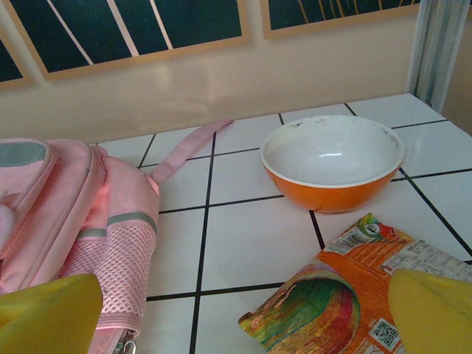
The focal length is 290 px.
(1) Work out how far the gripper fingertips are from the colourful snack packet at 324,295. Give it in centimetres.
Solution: about 9.4cm
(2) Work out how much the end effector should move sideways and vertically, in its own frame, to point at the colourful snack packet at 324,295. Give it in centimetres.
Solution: 4.9cm to the right; 6.1cm down
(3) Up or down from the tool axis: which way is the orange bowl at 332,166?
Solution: down
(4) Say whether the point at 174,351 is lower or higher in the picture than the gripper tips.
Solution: lower
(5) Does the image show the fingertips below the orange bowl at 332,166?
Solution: yes
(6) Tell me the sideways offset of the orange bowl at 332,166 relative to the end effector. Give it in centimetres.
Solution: 9.2cm to the right
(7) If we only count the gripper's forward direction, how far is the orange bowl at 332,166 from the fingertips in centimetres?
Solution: about 19.4cm
